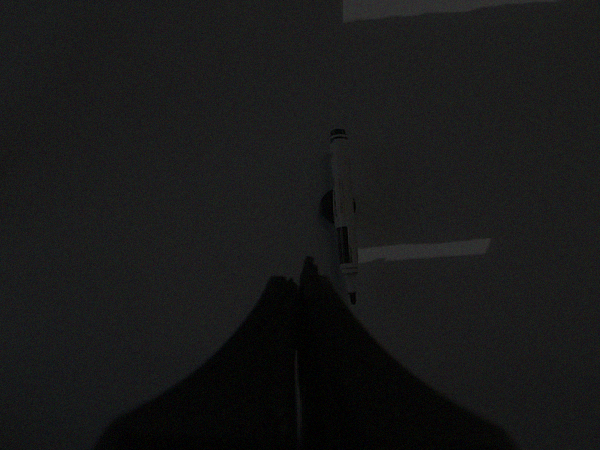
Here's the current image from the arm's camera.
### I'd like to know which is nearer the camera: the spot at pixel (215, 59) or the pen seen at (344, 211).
the pen seen at (344, 211)

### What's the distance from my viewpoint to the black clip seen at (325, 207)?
37.9 cm

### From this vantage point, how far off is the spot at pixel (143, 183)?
39.0 cm

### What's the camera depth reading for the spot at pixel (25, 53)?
41.8 cm

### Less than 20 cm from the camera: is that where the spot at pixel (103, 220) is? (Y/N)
N

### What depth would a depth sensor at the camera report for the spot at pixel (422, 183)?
38.6 cm

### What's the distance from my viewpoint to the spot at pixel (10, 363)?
36.1 cm

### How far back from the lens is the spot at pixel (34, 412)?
35.3 cm

